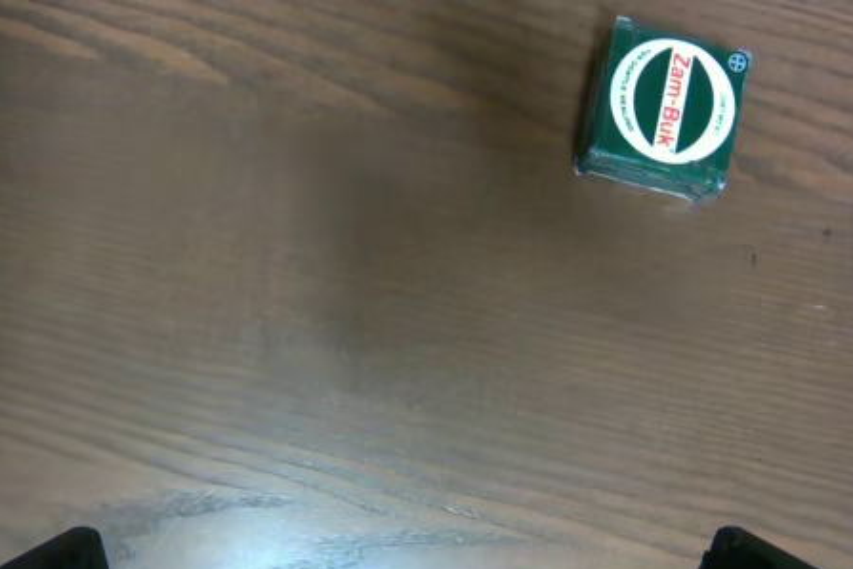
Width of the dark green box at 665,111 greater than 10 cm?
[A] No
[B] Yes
A
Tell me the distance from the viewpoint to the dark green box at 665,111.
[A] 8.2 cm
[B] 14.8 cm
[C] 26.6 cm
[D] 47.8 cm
C
